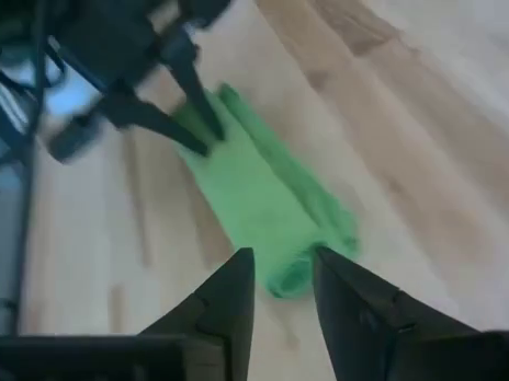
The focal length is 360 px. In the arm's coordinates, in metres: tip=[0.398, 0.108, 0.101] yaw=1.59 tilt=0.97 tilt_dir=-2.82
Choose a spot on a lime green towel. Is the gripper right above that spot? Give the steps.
Lime green towel: at (281, 215)
Going straight down, the gripper lands at: (350, 328)
Error right in the image ≈ -0.031 m
Error up in the image ≈ 0.070 m
Image right, in the arm's axes = (cos(yaw), sin(yaw)) = (cos(1.59), sin(1.59)) = (-0.019, 1.000)
Image up, in the arm's axes = (-sin(yaw), cos(yaw)) = (-1.000, -0.019)
Move = error right · image right + error up · image up = -0.031 · (-0.019, 1.000) + 0.070 · (-1.000, -0.019) = (-0.069, -0.032) m
Goal = tip + move = (0.398, 0.108) + (-0.069, -0.032) = (0.329, 0.076) m
Distance to move = √((-0.069)² + (-0.032)²) = 0.076 m
Lined up (within 0.02 m)? 0.076 ≥ 0.02, so no
